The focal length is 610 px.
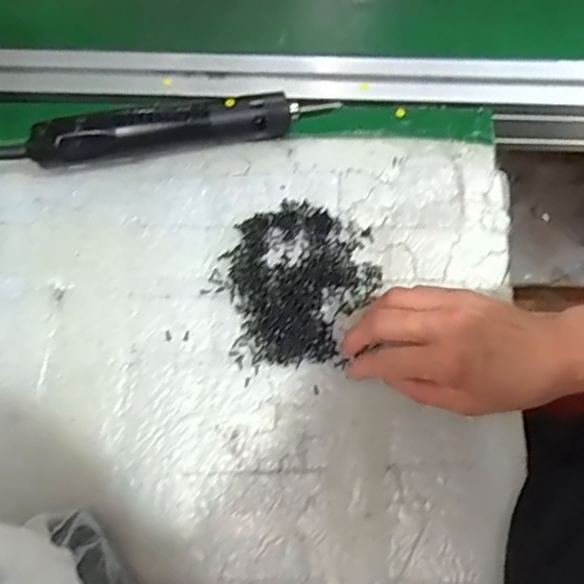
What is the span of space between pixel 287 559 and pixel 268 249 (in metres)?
0.221

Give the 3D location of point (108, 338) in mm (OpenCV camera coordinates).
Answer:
(-136, 35, 450)

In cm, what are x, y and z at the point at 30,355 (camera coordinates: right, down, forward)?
(-19.2, 4.6, 44.5)

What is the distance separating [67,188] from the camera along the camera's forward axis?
47.4 cm

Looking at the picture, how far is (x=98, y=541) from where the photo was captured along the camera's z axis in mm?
380

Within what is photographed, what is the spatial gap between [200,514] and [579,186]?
90.5cm

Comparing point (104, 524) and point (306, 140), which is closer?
point (104, 524)

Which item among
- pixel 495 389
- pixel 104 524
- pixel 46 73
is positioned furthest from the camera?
pixel 46 73

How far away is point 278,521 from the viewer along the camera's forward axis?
0.416 metres

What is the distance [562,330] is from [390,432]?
139 millimetres

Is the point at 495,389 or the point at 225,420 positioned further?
the point at 225,420

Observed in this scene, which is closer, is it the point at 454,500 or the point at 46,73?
the point at 454,500

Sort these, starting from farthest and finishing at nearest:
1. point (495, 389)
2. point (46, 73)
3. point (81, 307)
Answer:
point (46, 73), point (81, 307), point (495, 389)

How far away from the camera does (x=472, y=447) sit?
42.9 centimetres

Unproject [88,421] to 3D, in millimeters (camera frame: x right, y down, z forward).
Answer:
(-146, 93, 434)

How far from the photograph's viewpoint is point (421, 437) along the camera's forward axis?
433 millimetres

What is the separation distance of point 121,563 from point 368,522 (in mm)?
168

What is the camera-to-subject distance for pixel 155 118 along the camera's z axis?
463mm

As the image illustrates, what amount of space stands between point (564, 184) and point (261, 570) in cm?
90.5

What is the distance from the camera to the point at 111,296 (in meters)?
0.456

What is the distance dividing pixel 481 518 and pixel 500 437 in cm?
5.8

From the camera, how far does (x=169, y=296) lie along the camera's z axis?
0.456m

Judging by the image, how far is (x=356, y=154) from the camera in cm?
48.8
